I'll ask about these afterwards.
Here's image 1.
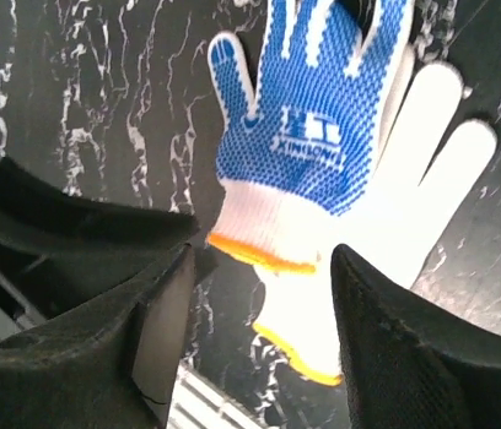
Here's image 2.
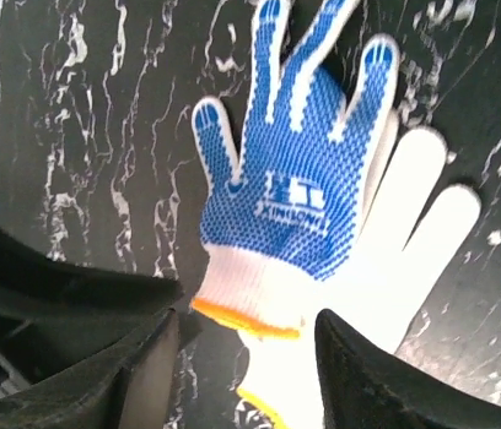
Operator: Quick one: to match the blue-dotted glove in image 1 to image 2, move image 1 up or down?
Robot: down
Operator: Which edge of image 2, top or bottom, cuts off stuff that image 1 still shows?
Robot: bottom
